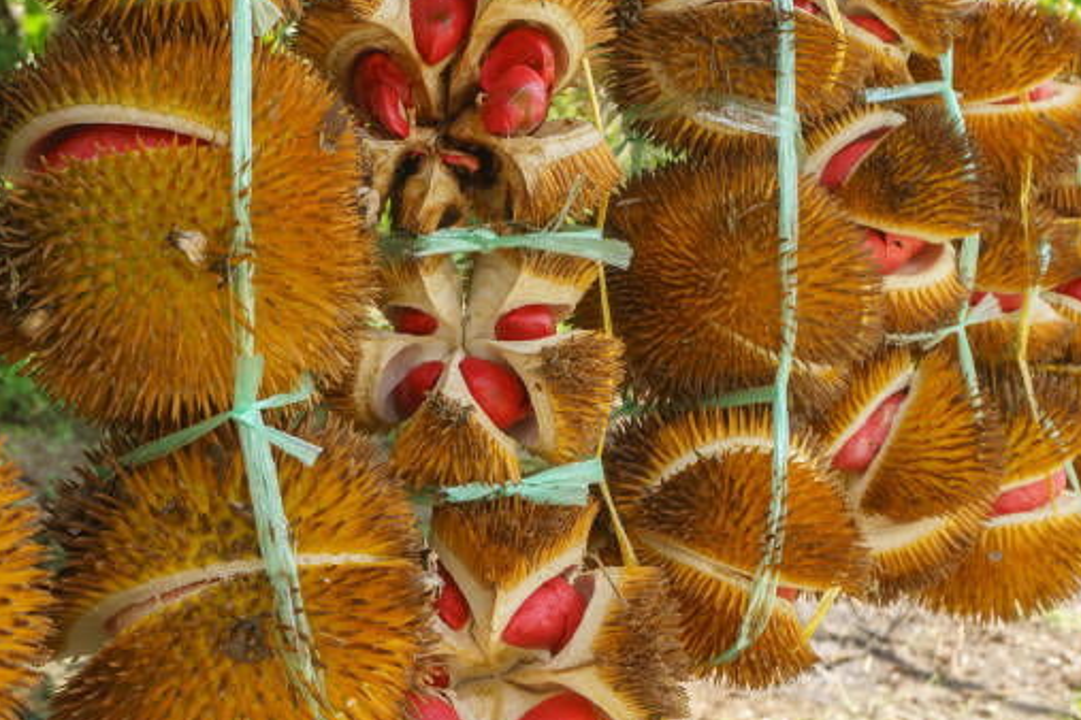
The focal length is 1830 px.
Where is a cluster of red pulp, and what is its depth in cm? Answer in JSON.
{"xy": [99, 143], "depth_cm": 69.3}
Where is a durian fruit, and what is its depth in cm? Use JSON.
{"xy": [165, 226], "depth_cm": 67.5}
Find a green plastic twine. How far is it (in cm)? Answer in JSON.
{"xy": [785, 352], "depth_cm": 87.6}
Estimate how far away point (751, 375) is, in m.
0.898
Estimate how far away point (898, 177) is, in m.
0.964
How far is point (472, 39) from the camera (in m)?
0.797
